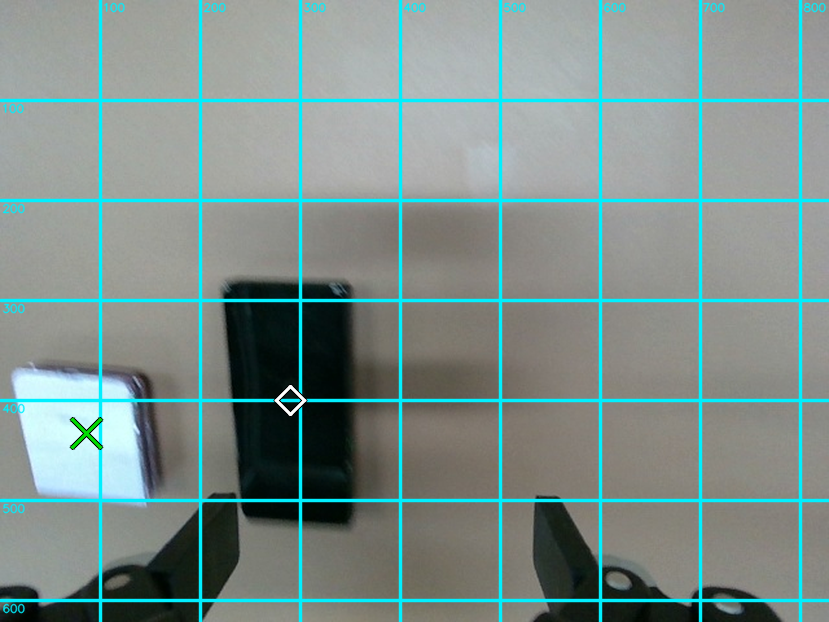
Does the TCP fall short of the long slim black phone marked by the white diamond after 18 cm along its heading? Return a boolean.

false

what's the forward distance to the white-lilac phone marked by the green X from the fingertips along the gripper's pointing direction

about 14.0 cm

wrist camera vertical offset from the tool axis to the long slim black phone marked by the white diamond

0.3 cm up

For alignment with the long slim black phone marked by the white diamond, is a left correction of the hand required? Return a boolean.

true

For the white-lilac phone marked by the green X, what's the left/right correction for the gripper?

19.4 cm to the left

